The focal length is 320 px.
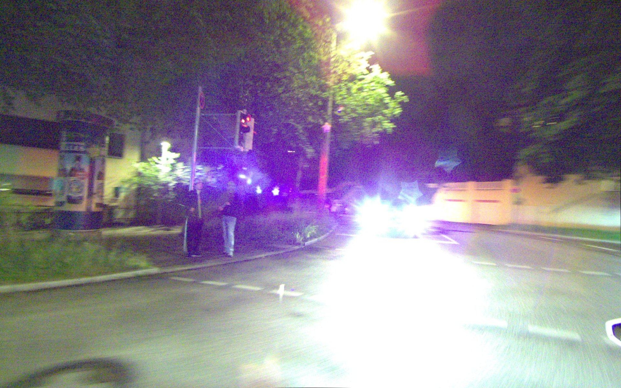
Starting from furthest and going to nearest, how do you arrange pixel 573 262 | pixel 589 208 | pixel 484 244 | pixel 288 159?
pixel 589 208, pixel 288 159, pixel 484 244, pixel 573 262

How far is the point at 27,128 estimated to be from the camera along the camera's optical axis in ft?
58.5

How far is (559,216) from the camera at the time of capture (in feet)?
77.3

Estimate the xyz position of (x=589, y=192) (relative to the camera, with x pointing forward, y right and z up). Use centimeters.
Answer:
(2232, 1939, 26)

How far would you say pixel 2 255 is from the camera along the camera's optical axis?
580 cm

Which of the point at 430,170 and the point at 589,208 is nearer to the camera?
the point at 589,208

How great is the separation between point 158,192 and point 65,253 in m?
11.2

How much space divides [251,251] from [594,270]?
7845 millimetres

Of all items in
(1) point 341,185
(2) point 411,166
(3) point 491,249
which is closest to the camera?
(3) point 491,249

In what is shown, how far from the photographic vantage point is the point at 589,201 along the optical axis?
22.3m

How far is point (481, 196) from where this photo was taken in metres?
28.5

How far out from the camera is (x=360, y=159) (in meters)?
40.5

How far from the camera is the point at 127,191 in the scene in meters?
16.5

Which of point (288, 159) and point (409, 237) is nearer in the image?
point (409, 237)

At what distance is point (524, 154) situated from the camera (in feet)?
54.7

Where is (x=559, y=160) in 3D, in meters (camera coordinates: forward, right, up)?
(17.49, 13.53, 1.92)

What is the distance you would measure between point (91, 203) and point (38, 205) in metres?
5.37

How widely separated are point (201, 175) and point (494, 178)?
2584 cm

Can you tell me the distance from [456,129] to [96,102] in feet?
100

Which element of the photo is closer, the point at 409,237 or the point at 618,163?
the point at 409,237

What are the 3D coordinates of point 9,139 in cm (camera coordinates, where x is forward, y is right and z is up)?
(1751, -1669, 301)

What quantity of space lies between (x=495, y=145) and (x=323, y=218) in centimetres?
2358

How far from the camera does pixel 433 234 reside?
41.8ft
